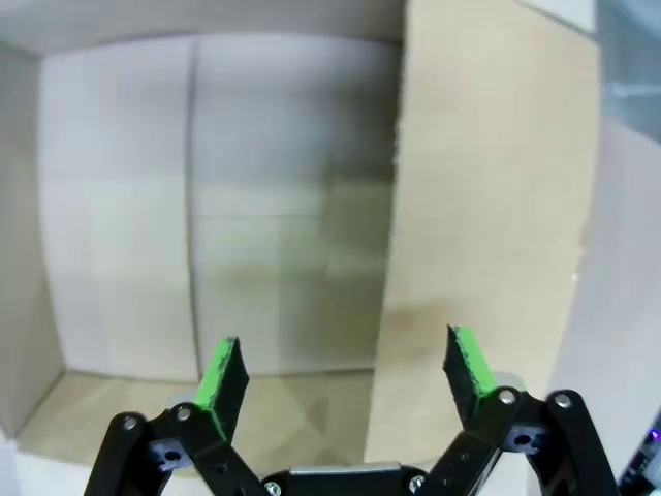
From the lens, the bare cardboard floor near (278, 279) is about 25.8 cm away.
Relative to the camera, point (166, 185) sits at a depth of 22.8 cm.
The distance between the lens and point (272, 16) is 18.3 cm.
The camera is separated from point (335, 275) by 26.4 cm.
